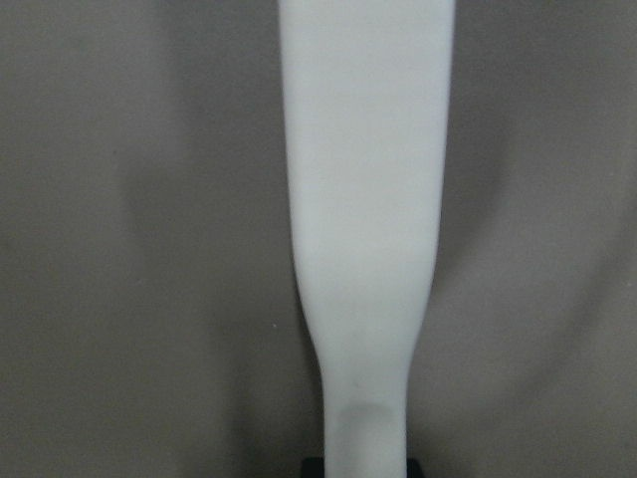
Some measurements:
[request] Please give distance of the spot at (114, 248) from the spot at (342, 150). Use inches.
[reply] My estimate is 4.4 in.
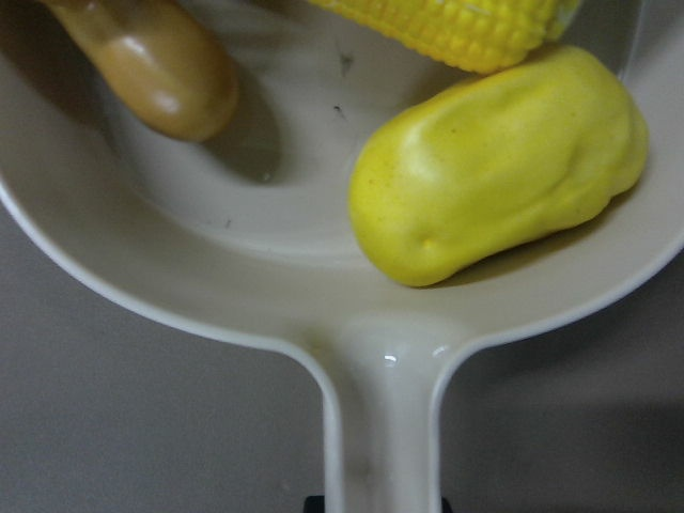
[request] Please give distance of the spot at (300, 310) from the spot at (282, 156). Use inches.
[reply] My estimate is 2.3 in.
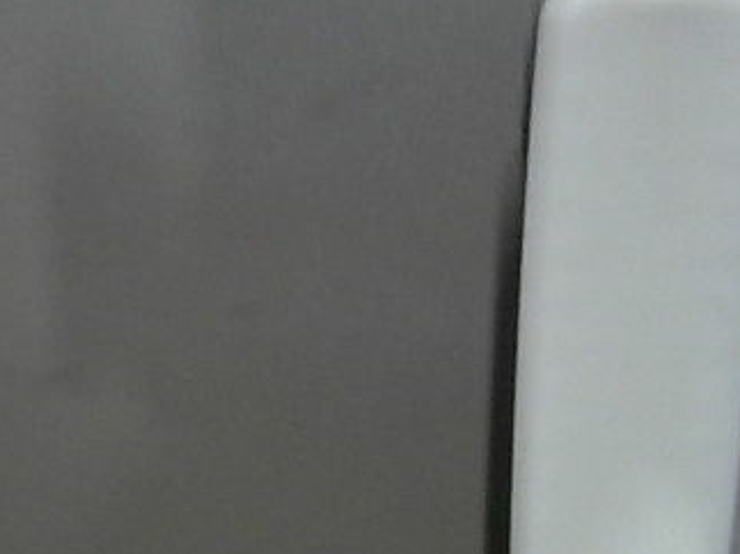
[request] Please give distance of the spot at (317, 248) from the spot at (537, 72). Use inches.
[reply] My estimate is 2.5 in.
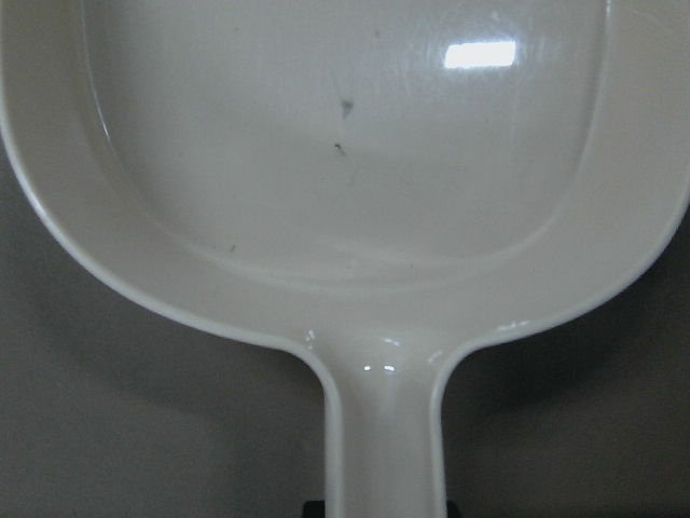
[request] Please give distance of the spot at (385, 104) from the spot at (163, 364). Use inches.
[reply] My estimate is 5.0 in.
